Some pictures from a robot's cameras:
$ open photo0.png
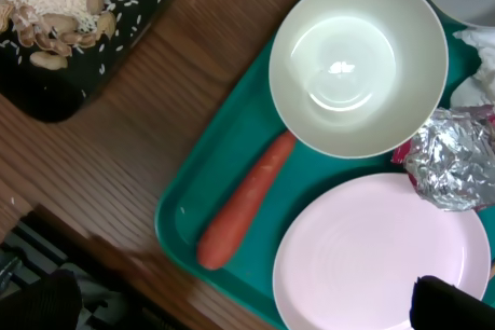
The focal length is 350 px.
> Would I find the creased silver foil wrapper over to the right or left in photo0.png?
right
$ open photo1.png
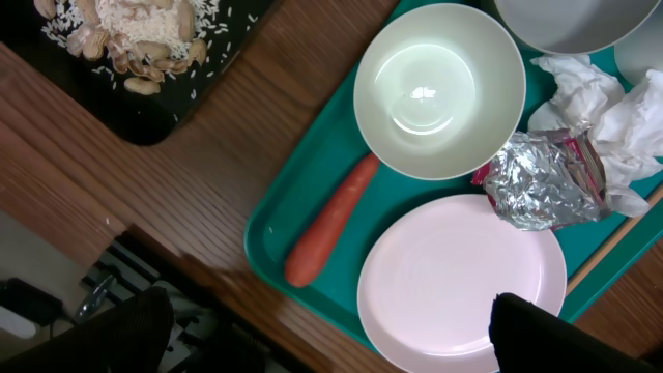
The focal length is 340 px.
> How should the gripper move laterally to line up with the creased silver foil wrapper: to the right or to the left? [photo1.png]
right
